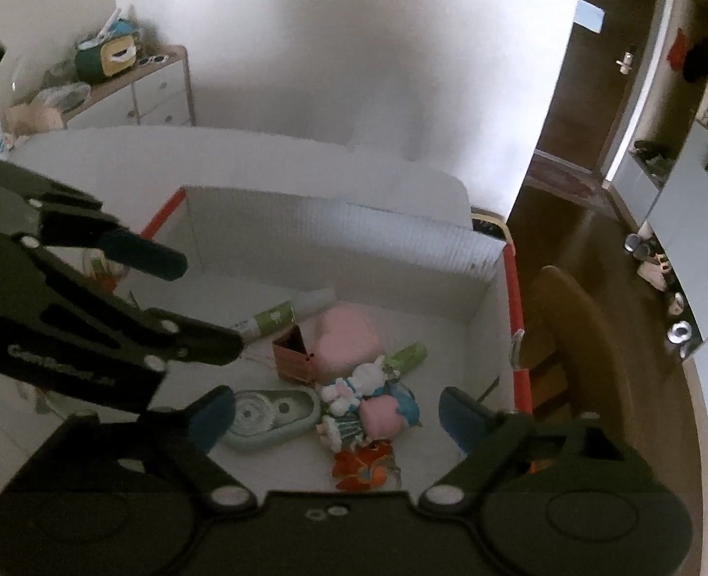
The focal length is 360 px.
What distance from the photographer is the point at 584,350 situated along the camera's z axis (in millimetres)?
312

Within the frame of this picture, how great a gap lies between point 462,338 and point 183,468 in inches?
11.27

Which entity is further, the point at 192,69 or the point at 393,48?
the point at 192,69

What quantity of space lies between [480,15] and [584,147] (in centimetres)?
200.5

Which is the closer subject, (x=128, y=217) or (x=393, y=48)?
(x=128, y=217)

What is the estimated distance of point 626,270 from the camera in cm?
161.7

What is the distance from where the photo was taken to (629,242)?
1.734 metres

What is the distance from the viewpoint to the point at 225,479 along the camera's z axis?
5.8 centimetres

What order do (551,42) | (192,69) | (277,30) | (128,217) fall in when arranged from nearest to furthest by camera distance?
(128,217)
(551,42)
(277,30)
(192,69)

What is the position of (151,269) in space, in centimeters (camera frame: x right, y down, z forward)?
(-10.7, -1.1, 17.2)

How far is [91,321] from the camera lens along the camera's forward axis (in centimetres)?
8.2

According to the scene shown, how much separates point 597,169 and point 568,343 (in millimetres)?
2730

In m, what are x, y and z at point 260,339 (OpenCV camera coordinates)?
(-0.078, 0.042, 0.294)

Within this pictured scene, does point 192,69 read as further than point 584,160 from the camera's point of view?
No

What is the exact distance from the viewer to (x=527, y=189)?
199.9 cm

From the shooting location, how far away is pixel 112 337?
83 millimetres

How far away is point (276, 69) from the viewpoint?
1.022 meters

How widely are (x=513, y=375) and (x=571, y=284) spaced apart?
235mm

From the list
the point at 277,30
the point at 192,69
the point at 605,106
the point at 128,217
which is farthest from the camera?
the point at 605,106

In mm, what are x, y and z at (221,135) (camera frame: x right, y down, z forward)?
(-226, -268, 561)

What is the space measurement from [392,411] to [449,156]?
1.085 meters

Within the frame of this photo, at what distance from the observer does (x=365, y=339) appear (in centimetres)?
28.0

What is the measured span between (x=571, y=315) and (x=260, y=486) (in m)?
0.342
